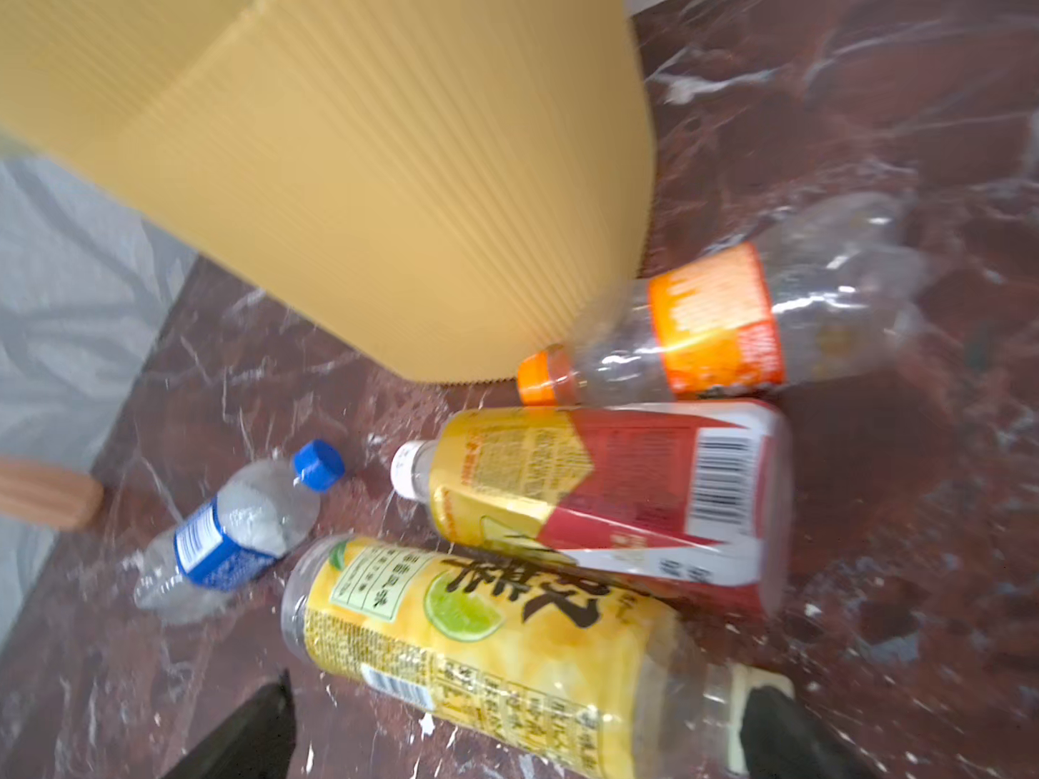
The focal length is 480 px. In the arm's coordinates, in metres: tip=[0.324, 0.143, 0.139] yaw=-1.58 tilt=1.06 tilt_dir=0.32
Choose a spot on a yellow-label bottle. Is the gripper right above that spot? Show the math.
Yellow-label bottle: at (551, 658)
Where the gripper would land: (625, 710)
Offset right in the picture ≈ -0.024 m
Offset up in the picture ≈ 0.016 m
Picture right, in the arm's axes = (cos(yaw), sin(yaw)) = (cos(-1.58), sin(-1.58)) = (-0.009, -1.000)
Picture up, in the arm's axes = (-sin(yaw), cos(yaw)) = (1.000, -0.009)
Move = offset right × picture right + offset up × picture up = -0.024 × (-0.009, -1.000) + 0.016 × (1.000, -0.009) = (0.016, 0.024) m
New position = tip + move = (0.324, 0.143) + (0.016, 0.024) = (0.340, 0.167) m
Length of the move = √(0.016² + 0.024²) = 0.029 m
Lined up (within 0.02 m)? 0.029 ≥ 0.02, so no
